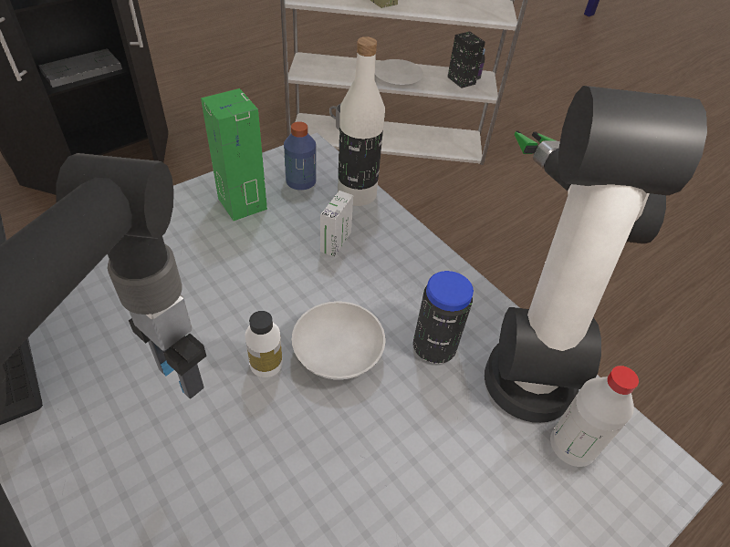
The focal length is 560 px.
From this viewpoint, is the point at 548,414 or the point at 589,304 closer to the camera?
the point at 589,304

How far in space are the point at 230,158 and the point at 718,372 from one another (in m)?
1.473

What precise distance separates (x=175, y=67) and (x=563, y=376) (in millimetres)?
2376

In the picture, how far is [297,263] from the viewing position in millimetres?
951

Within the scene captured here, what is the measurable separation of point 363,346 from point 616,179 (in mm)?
430

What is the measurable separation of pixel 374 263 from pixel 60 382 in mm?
505

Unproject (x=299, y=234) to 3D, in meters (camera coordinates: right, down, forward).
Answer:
(-0.116, -0.069, 0.997)

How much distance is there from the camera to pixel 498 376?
2.566 feet

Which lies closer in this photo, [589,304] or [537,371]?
[589,304]

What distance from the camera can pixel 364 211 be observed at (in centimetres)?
105.0

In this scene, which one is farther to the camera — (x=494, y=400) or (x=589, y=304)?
(x=494, y=400)

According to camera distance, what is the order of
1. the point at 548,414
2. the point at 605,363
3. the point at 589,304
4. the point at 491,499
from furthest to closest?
the point at 605,363 > the point at 548,414 > the point at 491,499 > the point at 589,304

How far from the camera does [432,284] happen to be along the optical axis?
0.748 meters

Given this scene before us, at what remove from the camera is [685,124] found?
52.5 centimetres

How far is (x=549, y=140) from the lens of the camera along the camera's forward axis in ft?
3.324

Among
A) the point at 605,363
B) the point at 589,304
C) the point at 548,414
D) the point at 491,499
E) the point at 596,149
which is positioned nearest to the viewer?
the point at 596,149

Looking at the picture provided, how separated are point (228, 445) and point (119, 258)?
1.209 feet

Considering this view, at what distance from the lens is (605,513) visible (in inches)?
27.51

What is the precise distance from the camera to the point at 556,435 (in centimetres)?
74.1

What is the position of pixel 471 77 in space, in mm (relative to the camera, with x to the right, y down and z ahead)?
(381, -702, 2006)

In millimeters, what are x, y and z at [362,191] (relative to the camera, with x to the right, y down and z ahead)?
(-4, -151, 1034)

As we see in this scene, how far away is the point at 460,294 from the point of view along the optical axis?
0.739 meters

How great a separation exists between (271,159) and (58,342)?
0.529 m
